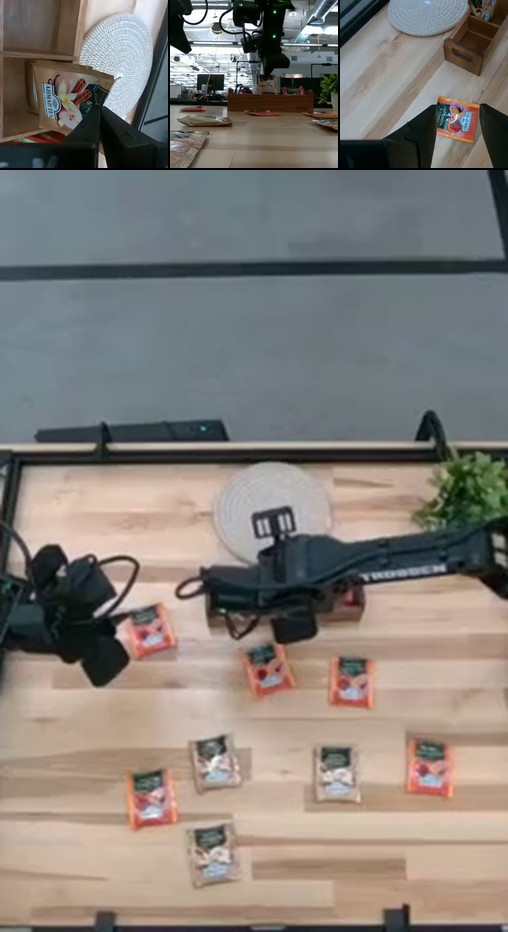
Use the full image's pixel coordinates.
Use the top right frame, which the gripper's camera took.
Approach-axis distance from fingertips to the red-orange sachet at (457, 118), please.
12.3 cm
